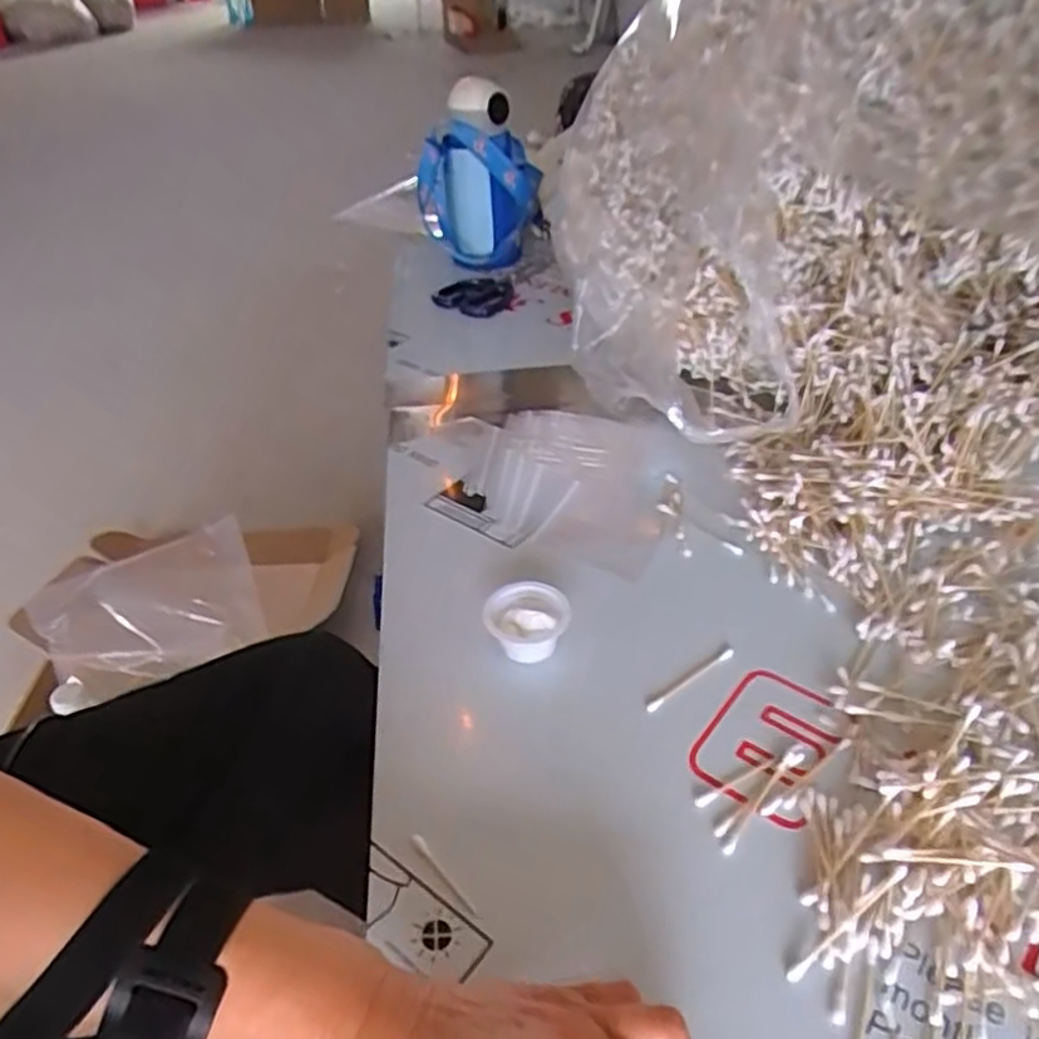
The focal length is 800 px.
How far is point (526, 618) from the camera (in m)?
0.501
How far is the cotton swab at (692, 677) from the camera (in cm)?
49.1
